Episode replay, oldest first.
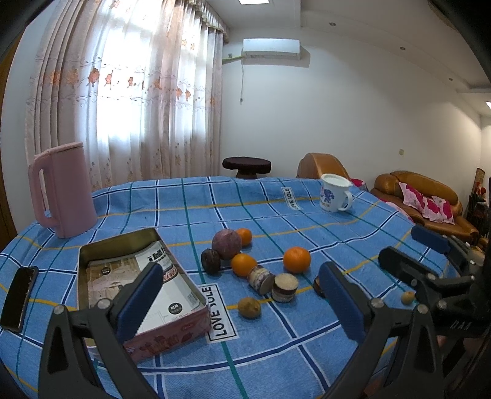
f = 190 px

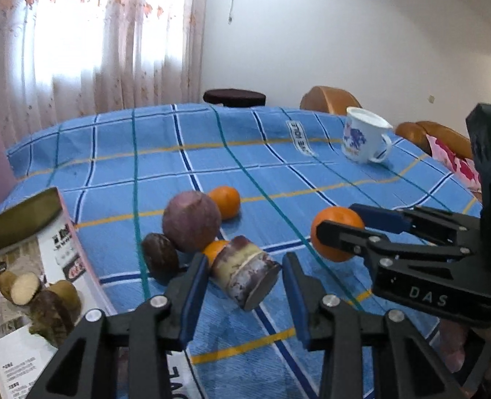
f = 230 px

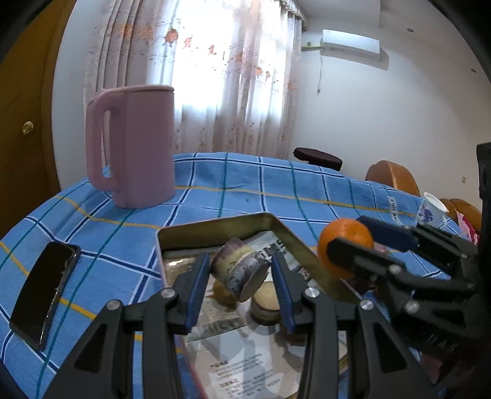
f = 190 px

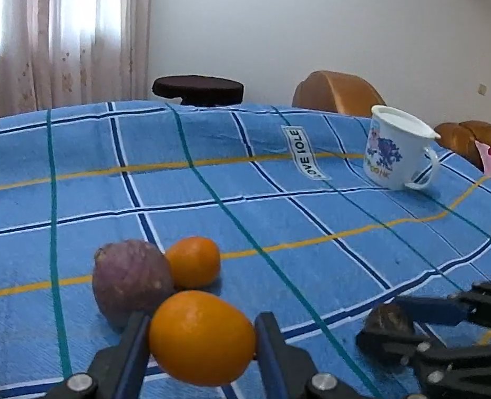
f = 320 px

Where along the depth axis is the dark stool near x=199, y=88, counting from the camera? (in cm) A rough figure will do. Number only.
194
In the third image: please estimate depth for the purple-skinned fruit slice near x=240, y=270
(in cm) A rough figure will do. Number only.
11
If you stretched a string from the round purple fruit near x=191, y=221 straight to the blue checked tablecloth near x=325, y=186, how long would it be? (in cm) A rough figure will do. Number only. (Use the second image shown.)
22
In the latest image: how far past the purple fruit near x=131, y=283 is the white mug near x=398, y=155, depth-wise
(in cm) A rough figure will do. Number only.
25
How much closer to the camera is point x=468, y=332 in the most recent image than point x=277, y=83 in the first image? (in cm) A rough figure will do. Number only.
196
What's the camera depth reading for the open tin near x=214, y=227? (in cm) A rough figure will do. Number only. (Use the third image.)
22
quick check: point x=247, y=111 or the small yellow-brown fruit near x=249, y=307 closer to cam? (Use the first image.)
small yellow-brown fruit near x=249, y=307
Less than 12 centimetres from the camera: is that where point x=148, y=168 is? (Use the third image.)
No
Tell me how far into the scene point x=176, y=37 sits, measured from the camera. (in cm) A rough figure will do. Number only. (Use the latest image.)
227
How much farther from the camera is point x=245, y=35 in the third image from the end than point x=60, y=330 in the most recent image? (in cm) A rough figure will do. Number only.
183
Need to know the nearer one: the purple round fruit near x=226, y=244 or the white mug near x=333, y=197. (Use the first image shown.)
purple round fruit
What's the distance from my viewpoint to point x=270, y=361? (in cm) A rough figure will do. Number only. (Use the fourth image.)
9
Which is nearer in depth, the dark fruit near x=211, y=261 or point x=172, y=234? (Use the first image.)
dark fruit near x=211, y=261
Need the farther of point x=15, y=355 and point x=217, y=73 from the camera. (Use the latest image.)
point x=217, y=73
